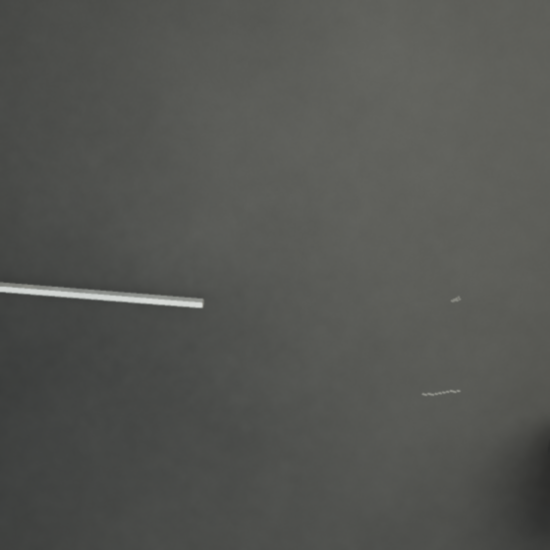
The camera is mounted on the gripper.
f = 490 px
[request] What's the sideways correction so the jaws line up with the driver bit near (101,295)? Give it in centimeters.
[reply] 6.0 centimeters to the left.
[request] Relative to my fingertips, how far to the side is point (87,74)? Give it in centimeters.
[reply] 5.8 centimeters to the left.
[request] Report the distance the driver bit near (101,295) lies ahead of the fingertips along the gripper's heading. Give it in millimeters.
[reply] 83 millimeters.
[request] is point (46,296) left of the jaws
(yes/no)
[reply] Yes.
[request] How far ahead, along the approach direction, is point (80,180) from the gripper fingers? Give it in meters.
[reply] 0.085 meters.
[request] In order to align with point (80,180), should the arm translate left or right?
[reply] Left.
